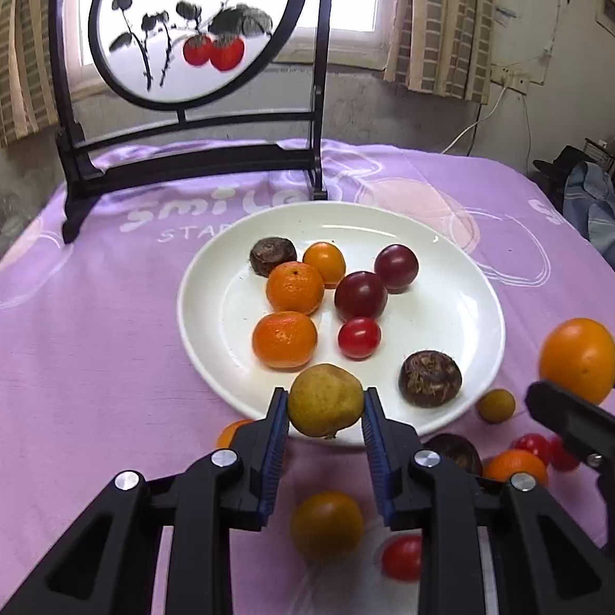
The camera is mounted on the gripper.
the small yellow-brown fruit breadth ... 2.7 centimeters
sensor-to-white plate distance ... 28.2 centimeters
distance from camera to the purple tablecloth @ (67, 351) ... 21.0 centimeters
